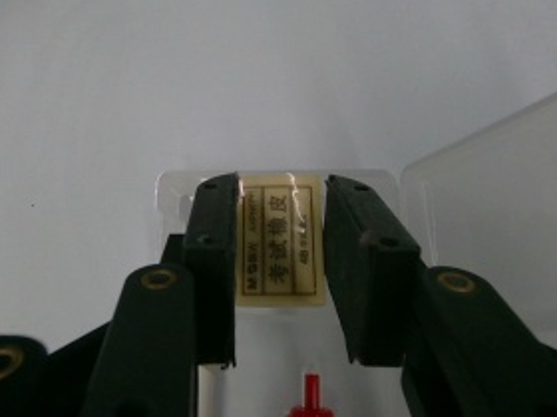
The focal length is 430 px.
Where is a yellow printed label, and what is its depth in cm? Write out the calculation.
Pixel: (281, 247)
Edges: (281, 175), (281, 304)
Span in the image = 304 - 175 = 129 px
Physical span ≈ 2.7 cm
Distance from the camera = focal length · physical span / span in the image = 430 · 2.7 / 129 = 9.0 cm
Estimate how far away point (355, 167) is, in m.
0.150
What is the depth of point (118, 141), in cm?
16.4
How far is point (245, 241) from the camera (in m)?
0.091
